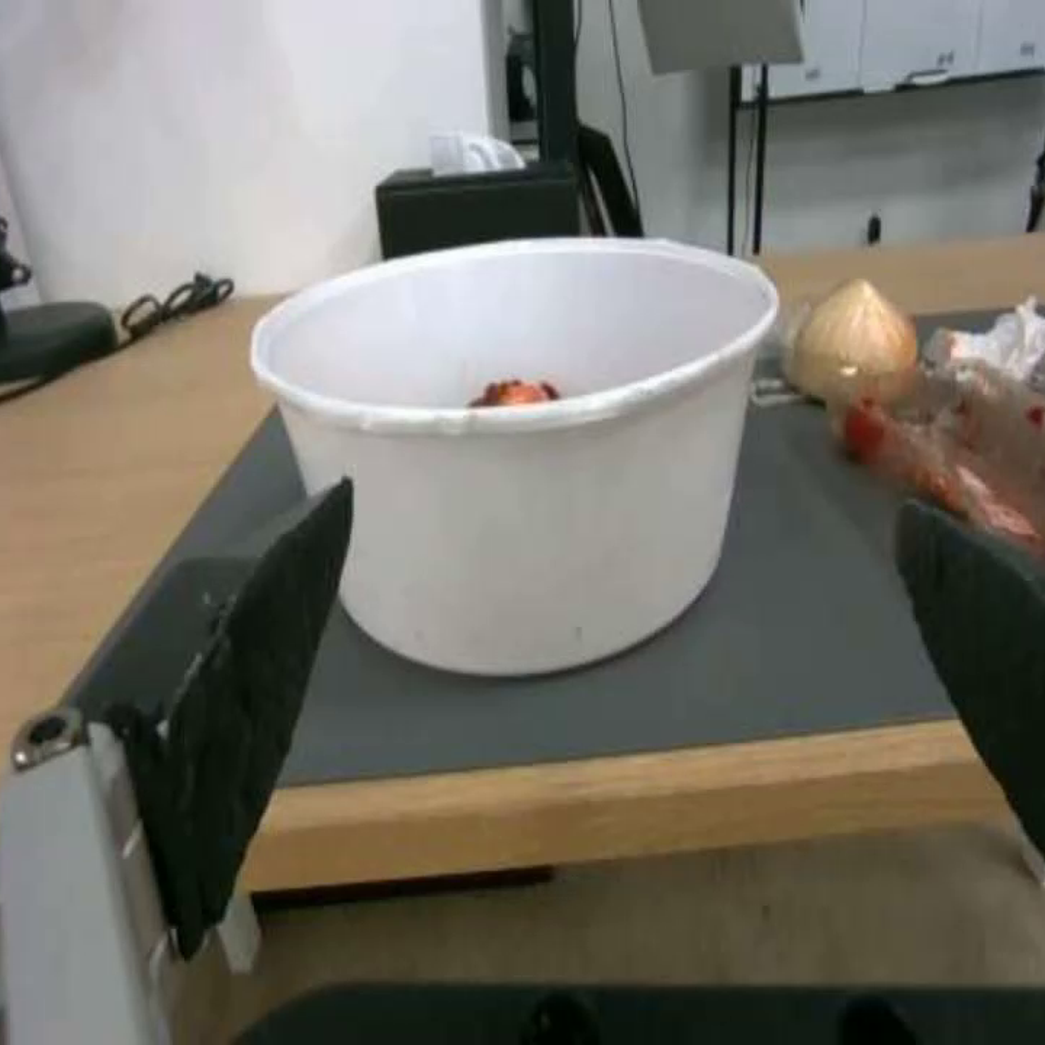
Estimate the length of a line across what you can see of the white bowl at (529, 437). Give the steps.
Real span ~ 21.7 cm
Endpoints: (502, 244), (562, 668)
Span in the image = sqrt((562 - 502)**2 + (668 - 244)**2) = 428 px
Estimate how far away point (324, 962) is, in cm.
114.0
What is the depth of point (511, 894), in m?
1.204
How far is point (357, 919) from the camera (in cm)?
119.1
